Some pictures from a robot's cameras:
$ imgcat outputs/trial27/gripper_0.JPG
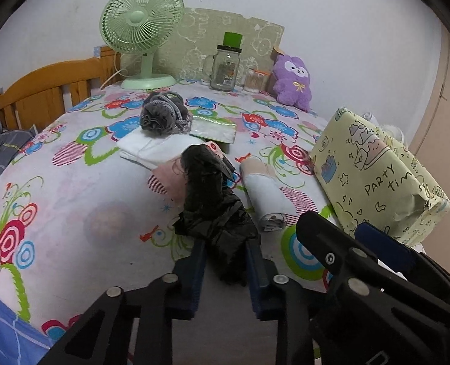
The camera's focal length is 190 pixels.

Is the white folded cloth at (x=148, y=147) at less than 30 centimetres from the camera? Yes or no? Yes
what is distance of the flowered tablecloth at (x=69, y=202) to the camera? 13.2 centimetres
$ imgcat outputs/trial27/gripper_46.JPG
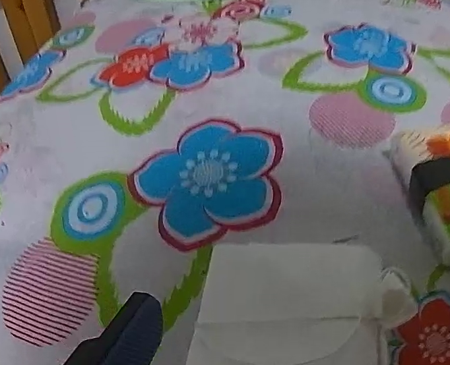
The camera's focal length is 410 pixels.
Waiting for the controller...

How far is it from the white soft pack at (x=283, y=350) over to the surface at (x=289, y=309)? 1.6 centimetres
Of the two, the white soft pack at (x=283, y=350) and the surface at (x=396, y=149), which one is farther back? The surface at (x=396, y=149)
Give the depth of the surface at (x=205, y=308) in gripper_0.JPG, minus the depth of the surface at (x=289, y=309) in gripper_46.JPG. -4.6 centimetres
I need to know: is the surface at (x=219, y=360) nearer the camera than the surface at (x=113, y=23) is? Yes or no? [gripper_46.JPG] Yes
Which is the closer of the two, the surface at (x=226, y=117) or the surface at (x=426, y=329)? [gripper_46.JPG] The surface at (x=426, y=329)
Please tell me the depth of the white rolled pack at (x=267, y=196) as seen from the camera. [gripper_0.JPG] 15.8 centimetres
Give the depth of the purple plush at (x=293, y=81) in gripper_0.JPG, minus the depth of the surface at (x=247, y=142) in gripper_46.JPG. 26.5 centimetres
